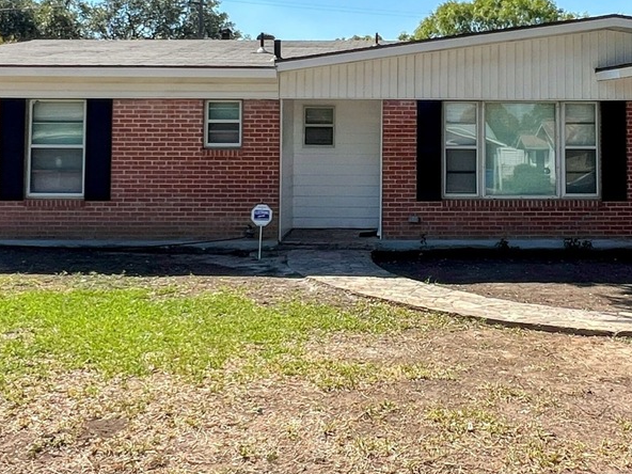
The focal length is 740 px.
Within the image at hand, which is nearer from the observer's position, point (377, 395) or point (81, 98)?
point (377, 395)

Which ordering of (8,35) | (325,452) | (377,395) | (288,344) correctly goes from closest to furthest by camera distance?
(325,452) < (377,395) < (288,344) < (8,35)

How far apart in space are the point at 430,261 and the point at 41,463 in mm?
6854

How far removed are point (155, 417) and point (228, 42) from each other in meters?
11.3

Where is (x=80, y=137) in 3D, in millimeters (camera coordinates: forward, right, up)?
(12078, -3572, 1618)

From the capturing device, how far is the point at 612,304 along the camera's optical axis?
7420 millimetres

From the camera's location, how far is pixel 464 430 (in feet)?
14.5

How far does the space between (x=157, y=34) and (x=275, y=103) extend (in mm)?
35498

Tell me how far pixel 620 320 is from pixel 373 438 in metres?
3.44

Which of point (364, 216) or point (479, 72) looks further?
point (364, 216)

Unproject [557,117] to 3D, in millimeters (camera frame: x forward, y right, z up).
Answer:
(10880, 3714, 1808)

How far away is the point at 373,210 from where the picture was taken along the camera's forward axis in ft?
43.4

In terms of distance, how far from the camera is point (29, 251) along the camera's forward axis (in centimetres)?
1172

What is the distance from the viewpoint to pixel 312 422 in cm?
462

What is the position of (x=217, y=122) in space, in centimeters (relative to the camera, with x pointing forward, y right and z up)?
(1180, -149, 183)

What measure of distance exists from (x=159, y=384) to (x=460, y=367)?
6.92 ft

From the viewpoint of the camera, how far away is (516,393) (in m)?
5.04

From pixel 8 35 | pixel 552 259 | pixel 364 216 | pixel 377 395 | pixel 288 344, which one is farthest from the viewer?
pixel 8 35

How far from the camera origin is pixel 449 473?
3.90 meters

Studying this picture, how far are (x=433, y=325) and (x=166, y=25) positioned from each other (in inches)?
1663

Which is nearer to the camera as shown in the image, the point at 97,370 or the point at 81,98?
the point at 97,370

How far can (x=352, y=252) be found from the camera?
1102cm

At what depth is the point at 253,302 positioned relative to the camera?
310 inches
